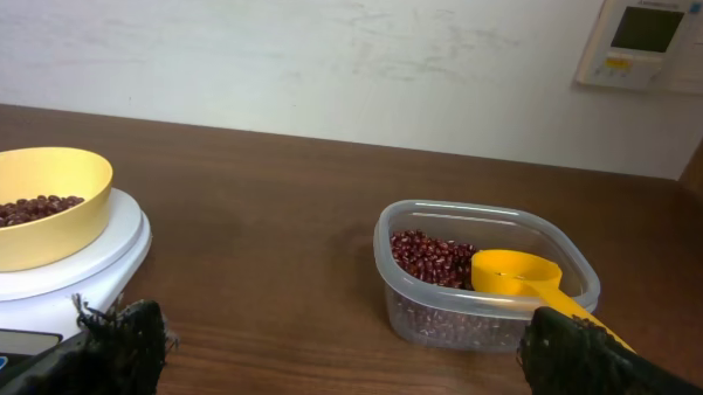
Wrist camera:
Input: To move the white scale at (26, 305) away from the middle of the image, do I slide it right or left?
Output: Left
Input: Gripper's leading side when heading for the yellow scoop at (511, 264), camera view: right or left?
Output: Right
Input: To fix the centring error on the yellow scoop at (511, 264), should the camera be rotated right or left?
Output: Right
